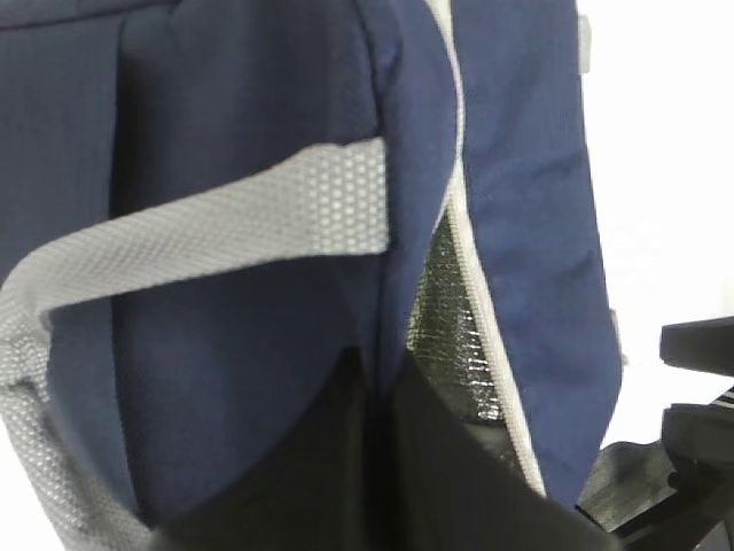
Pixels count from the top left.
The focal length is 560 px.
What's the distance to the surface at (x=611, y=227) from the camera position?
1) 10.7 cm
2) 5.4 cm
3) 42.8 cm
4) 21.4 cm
3
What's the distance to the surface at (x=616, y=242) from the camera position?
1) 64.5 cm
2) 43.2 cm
2
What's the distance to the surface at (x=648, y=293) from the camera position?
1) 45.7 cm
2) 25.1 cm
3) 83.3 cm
1
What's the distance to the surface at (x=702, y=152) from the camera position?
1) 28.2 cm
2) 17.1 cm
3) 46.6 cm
3
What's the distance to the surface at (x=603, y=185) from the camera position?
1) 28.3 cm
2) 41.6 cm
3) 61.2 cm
2
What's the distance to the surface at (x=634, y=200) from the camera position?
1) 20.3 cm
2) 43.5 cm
2
